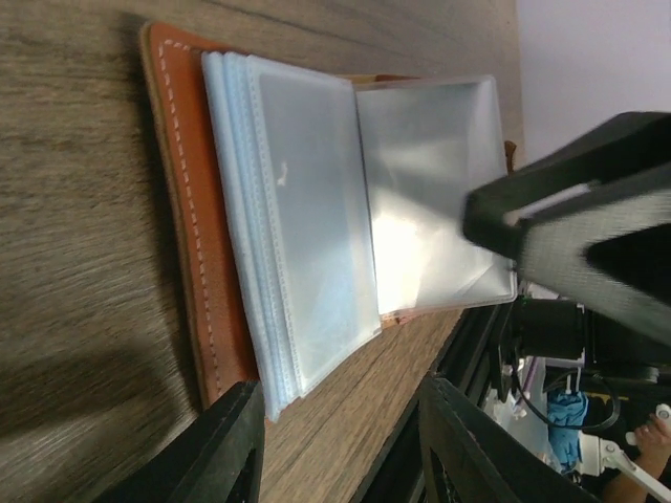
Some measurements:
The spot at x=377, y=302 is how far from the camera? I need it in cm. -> 16.5 centimeters
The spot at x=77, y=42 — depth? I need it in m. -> 0.079 meters
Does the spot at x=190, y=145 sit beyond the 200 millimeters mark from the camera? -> no
